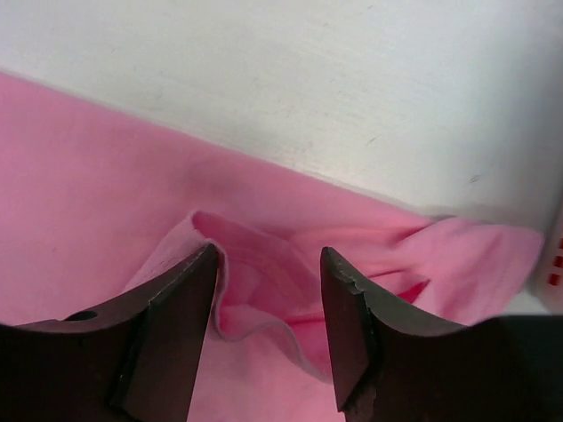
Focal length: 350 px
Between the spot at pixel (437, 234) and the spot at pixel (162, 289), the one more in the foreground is the spot at pixel (162, 289).
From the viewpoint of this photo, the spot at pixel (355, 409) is 84 millimeters away.
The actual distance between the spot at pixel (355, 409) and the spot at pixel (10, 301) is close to 168 millimeters.
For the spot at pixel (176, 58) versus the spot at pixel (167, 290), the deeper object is the spot at pixel (176, 58).
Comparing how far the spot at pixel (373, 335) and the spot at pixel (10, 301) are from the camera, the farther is the spot at pixel (10, 301).
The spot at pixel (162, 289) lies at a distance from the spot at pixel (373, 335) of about 57 millimeters.
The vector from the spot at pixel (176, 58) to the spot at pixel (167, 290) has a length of 127 millimeters.
